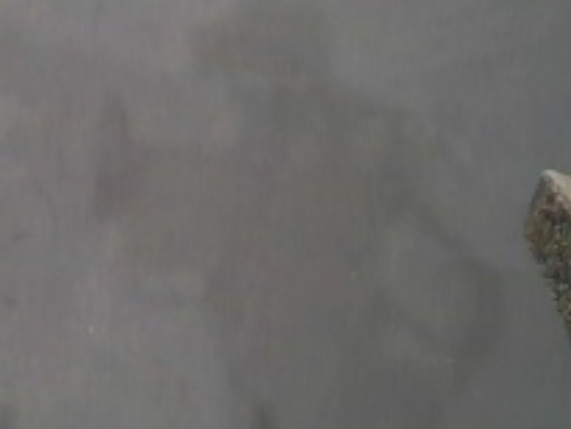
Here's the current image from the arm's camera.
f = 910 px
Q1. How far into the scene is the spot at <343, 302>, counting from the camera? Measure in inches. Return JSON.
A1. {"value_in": 15.6}

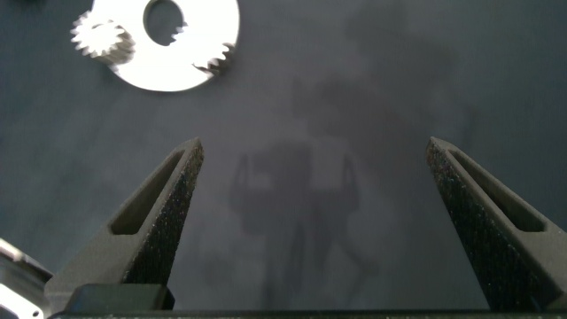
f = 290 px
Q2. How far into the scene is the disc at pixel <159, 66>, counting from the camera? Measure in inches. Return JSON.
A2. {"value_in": 11.2}

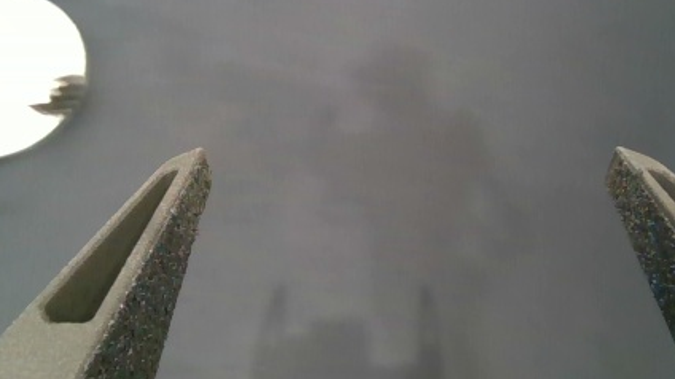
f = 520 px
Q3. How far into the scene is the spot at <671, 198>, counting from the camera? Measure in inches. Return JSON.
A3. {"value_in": 3.9}

